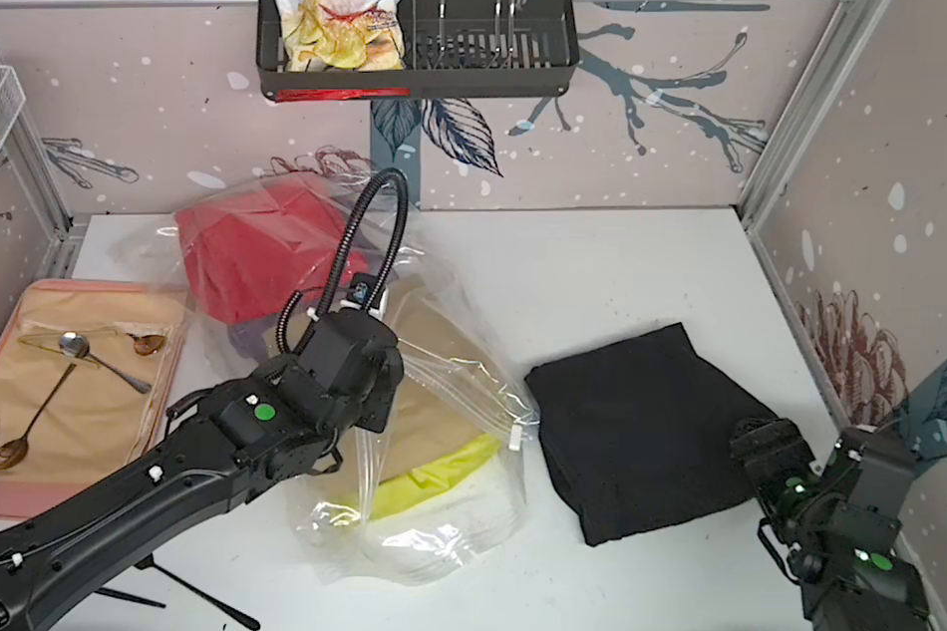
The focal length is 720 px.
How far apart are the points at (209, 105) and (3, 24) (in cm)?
30.0
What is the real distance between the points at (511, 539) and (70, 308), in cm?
72.0
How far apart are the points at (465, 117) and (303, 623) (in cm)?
76.7
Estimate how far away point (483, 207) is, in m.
1.266
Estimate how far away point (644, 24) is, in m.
1.043
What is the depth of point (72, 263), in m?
1.194
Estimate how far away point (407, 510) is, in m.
0.895
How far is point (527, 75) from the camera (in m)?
0.941
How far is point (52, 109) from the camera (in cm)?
111.4
